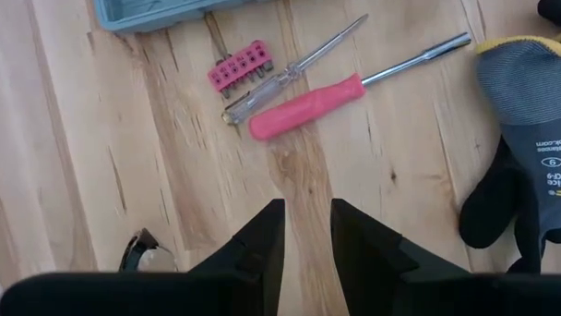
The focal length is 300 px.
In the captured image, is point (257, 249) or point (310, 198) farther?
point (310, 198)

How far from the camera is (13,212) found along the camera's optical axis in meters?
0.27

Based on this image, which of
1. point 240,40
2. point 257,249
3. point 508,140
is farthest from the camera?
point 240,40

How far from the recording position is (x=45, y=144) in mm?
266

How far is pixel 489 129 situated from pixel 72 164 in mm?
341

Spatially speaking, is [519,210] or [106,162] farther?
[106,162]

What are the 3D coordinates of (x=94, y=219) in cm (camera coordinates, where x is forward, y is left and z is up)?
(26.3, 16.5, -5.4)

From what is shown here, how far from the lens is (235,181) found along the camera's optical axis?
24.4cm

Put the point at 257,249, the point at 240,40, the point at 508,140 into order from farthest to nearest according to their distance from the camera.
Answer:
the point at 240,40 → the point at 508,140 → the point at 257,249

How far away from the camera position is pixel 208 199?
0.25m

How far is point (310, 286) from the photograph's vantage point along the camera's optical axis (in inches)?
9.46

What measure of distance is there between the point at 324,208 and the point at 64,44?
0.26m

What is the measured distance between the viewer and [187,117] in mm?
247

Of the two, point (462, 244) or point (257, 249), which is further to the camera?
point (462, 244)

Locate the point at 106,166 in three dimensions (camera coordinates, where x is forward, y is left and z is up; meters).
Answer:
(0.259, 0.152, -0.008)

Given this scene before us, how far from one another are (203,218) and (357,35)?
0.621ft

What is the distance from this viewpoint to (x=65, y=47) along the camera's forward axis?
0.26 meters

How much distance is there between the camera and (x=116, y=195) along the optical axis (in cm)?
25.9

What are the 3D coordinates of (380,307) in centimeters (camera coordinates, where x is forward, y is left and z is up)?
(6.6, -2.2, -3.3)

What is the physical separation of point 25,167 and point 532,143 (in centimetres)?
40.1

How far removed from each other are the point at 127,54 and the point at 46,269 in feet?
0.69

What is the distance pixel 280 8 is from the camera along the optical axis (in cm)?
23.3

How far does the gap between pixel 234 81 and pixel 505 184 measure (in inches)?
8.14
